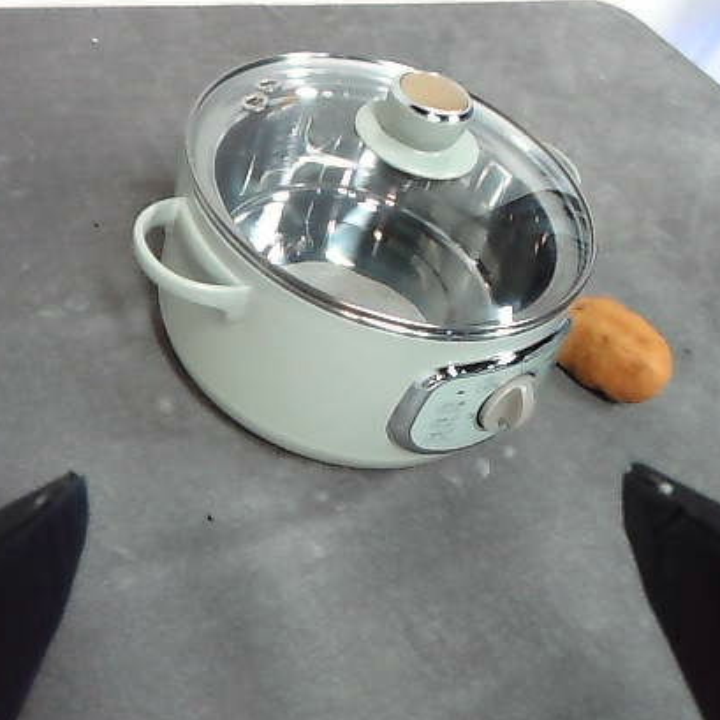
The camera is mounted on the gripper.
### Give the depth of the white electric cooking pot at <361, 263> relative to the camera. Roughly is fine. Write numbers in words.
fifty-seven centimetres

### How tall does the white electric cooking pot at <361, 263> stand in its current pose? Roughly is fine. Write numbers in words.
nineteen centimetres

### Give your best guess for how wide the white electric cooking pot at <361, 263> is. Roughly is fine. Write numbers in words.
twenty-two centimetres

